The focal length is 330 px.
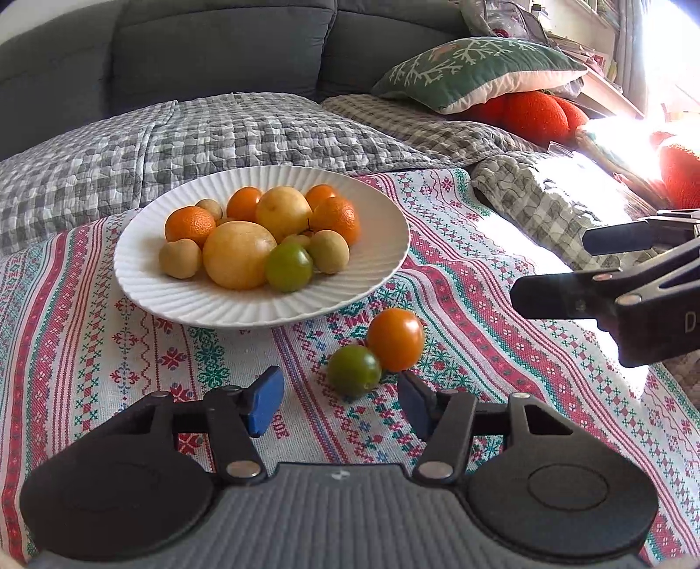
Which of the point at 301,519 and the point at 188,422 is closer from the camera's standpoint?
the point at 301,519

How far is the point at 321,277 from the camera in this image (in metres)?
0.21

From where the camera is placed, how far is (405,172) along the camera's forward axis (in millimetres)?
341

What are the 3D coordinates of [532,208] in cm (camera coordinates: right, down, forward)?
(22.5, -10.7, 32.4)

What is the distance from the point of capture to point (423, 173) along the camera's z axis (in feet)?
1.12

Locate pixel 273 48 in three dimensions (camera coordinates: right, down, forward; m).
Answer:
(-0.164, -0.616, 0.612)

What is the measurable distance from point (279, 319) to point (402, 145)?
331 mm

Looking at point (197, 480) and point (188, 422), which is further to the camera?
point (188, 422)

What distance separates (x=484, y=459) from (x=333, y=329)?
0.383 feet

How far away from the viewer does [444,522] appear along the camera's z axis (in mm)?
45

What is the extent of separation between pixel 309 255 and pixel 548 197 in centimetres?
29.6

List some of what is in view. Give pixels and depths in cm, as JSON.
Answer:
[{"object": "ribbed white plate", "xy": [145, 279], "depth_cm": 17.5}, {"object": "small green tomato", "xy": [354, 369], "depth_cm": 15.9}, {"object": "orange tomato", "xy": [395, 338], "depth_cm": 17.1}]

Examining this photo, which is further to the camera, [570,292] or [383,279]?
[383,279]

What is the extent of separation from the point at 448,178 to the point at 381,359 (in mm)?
269

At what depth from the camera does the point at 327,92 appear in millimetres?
734

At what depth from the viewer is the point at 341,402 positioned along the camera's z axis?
6.46 inches

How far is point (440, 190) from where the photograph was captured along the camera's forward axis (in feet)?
1.15

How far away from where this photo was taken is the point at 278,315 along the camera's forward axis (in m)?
0.16
